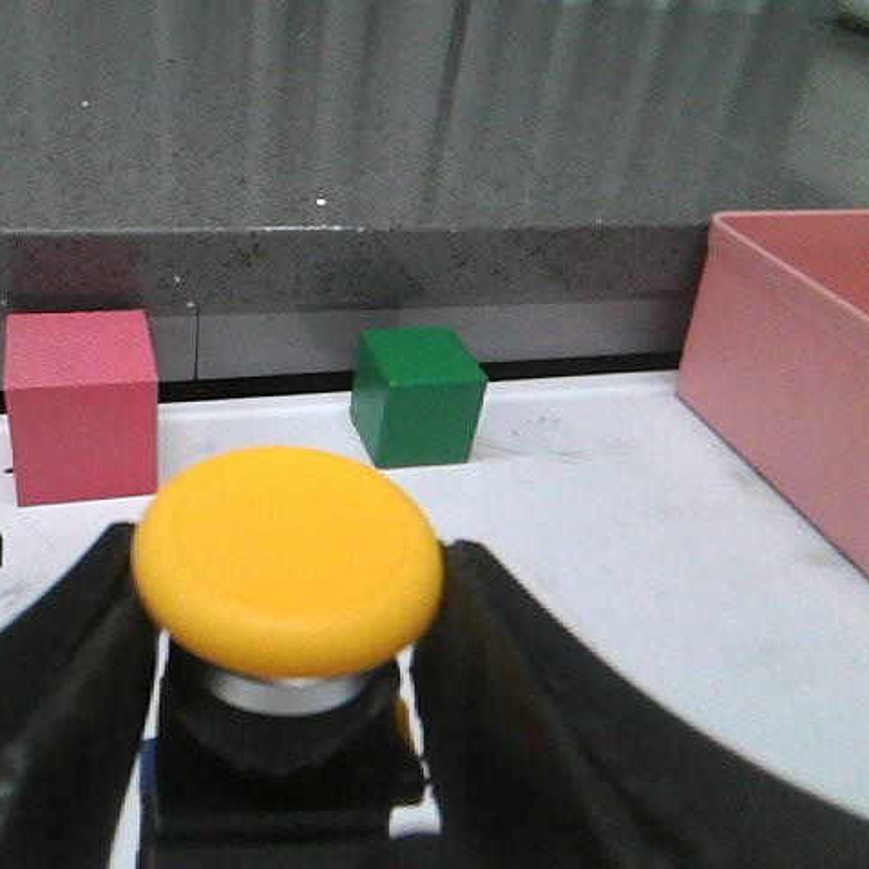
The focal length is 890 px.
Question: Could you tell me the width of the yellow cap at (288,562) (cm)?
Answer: 3.6 cm

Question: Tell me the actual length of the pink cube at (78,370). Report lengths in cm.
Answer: 8.2 cm

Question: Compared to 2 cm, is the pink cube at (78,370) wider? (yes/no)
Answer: yes

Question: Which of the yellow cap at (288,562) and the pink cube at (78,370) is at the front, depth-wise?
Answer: the yellow cap

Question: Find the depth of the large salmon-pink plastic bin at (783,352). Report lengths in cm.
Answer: 41.6 cm

